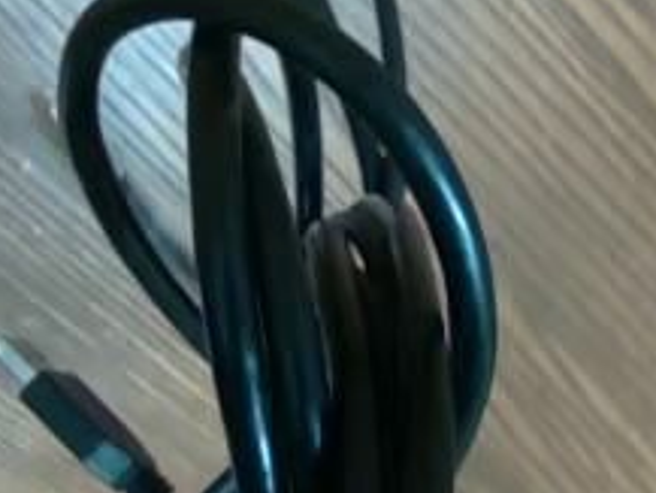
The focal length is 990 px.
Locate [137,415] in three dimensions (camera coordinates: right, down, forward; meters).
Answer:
(-0.064, 0.058, 0.338)

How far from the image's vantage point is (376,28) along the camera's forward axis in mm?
339

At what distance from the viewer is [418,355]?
9.5cm

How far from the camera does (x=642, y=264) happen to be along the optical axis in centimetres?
41.9

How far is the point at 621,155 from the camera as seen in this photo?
39.8 cm

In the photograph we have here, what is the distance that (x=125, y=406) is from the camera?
0.335 meters

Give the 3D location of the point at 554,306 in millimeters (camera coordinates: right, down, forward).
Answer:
(95, 25, 404)

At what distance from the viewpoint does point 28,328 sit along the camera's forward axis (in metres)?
0.315

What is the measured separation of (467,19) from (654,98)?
0.097 meters

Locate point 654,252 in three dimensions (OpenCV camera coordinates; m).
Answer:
(0.143, 0.003, 0.419)

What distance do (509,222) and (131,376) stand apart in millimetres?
155

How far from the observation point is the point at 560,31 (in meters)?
0.369

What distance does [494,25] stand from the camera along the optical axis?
1.171 ft

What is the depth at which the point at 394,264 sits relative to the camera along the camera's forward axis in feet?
0.332

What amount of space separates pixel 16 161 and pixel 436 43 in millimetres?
146
